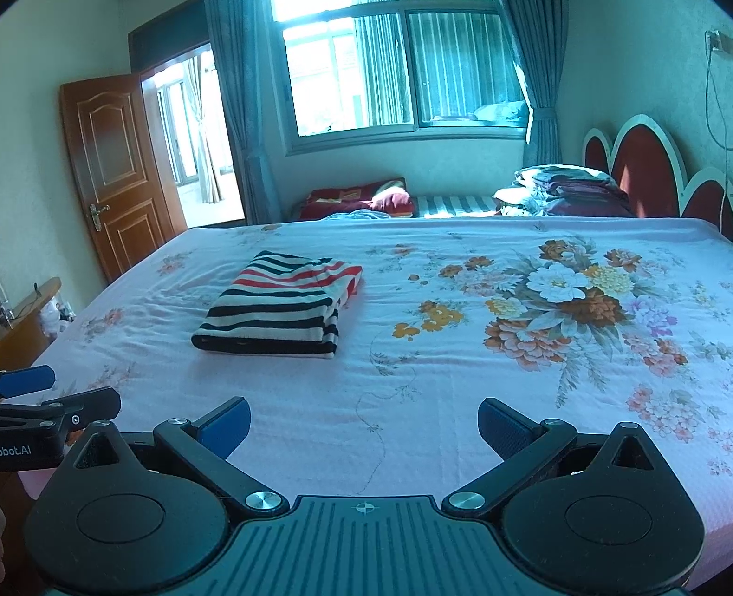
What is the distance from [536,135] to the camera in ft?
5.908

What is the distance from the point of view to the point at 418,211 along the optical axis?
6.203 feet

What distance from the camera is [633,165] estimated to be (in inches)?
49.82

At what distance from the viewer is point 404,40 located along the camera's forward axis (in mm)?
1744

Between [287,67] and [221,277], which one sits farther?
[287,67]

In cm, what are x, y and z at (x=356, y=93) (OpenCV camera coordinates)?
(-6.5, -138.3, 205.3)

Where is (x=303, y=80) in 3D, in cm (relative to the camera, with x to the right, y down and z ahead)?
(-43.1, -151.0, 202.7)

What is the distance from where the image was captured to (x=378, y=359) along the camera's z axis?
0.448 m

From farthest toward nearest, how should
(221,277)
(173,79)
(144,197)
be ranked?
(173,79) → (144,197) → (221,277)

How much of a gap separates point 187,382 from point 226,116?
2.100m

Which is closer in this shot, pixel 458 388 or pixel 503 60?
pixel 458 388

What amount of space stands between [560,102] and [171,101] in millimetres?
4279

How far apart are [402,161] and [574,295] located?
5.910 ft

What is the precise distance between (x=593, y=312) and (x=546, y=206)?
0.882m

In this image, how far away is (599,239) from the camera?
0.693 metres

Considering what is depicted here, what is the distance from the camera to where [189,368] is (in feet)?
1.512

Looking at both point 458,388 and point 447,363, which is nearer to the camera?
point 458,388

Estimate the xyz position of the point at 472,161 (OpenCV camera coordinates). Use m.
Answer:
(0.673, -0.880, 2.029)

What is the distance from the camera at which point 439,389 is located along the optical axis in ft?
1.266

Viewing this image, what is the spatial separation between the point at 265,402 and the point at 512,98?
2335mm

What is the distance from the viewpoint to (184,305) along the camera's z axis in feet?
2.073

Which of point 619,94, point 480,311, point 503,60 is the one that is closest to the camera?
point 480,311

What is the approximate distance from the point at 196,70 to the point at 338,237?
12.931 feet
